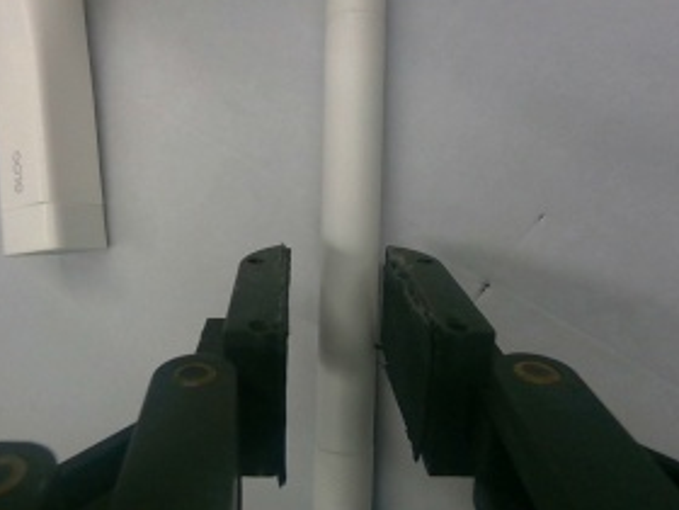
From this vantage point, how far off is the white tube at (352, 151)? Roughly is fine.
11 centimeters

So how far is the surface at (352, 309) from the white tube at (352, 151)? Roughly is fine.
4 centimeters

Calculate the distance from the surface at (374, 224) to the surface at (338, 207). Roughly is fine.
1 centimeter

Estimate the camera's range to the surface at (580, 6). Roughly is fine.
11 centimeters

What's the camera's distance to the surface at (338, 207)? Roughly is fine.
10 centimeters

